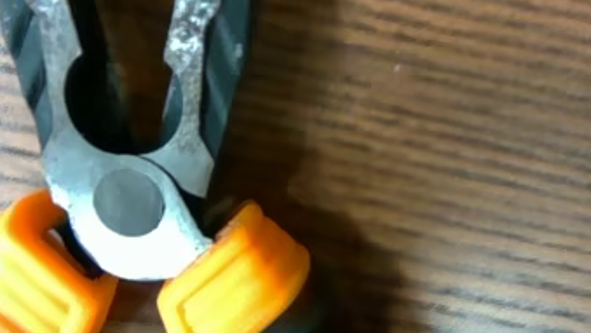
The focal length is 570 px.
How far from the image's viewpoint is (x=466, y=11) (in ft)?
0.242

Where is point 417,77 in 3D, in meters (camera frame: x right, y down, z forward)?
(0.017, -0.012, 0.077)

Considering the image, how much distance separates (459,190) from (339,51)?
2.6 cm

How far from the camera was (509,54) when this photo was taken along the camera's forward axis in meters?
0.075

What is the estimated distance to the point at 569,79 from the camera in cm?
7.5

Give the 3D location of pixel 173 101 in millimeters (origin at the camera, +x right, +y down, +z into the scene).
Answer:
(-14, -7, 68)

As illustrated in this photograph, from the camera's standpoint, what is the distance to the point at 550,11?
0.073 meters

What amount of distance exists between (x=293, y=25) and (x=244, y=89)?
0.011 metres

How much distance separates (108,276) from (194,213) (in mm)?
17

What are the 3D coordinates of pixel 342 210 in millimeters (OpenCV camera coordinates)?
(7, 6, 82)

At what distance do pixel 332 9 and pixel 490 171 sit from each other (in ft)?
0.103

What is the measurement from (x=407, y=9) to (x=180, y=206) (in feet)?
0.125

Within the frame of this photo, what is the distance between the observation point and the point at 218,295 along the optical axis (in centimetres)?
7.0

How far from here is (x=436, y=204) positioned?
81mm

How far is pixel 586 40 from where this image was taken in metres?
0.074

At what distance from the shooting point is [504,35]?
74 millimetres

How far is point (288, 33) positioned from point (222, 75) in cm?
1.3

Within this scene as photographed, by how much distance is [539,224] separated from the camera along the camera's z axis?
3.20 inches
